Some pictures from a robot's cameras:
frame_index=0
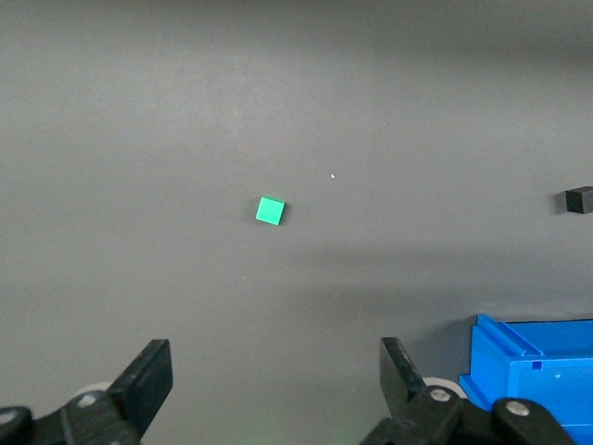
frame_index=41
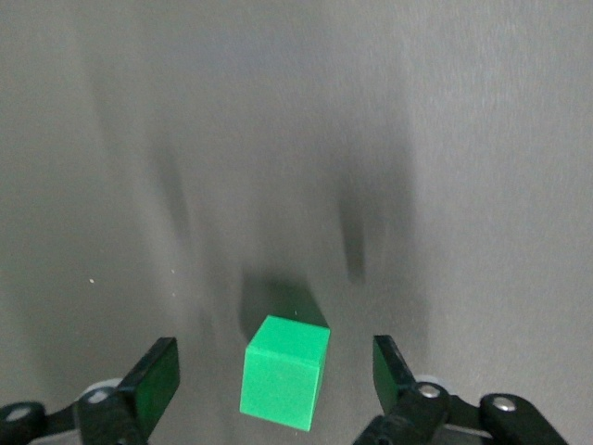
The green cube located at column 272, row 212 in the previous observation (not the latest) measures 40 mm across.
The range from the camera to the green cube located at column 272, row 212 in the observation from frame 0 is 574 mm.
